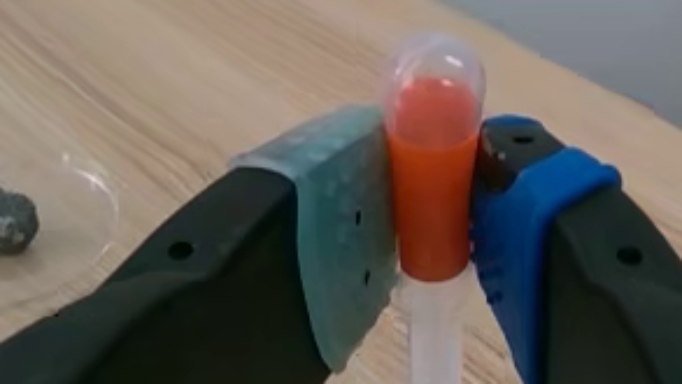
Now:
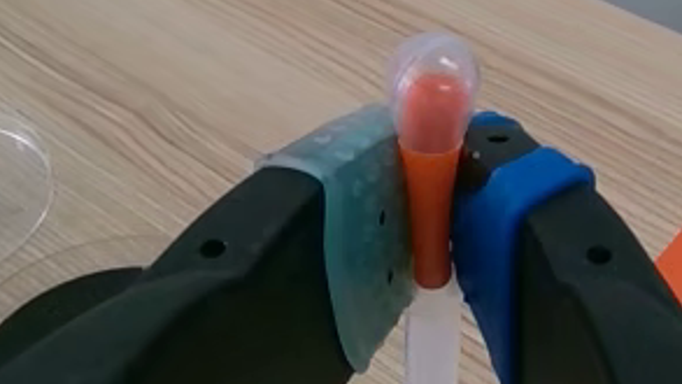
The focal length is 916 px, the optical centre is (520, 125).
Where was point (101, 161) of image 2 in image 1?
[160, 203]
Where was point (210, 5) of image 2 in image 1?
[260, 72]
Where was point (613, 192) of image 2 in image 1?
hidden
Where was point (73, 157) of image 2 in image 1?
[137, 198]
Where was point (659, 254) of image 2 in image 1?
hidden
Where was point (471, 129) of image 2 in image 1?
on the gripper
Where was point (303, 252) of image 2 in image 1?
on the gripper
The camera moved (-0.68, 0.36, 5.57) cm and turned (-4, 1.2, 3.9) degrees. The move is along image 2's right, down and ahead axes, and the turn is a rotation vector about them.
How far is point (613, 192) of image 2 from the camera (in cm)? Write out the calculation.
In image 1: hidden, so can't triangulate
Depth ≈ 34.7 cm
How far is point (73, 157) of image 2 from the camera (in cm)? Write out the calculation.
In image 1: (137, 198)
Lens distortion: small
Corrected for the turn = (137, 198) rotated by (4, -1.2, -3.9) degrees = (120, 161)
Parallax in x = 120 - 73 = 47 px
Pixels from centre = 120 - 520 = -400 px
Depth = (focal length · move right - pixels from centre · move ahead) / parallax = (916 · (-0.68) - (-400) · 5.57) / 47 = (-622.88 - (-2228)) / 47 = 1605.12 / 47 = 34.2 cm
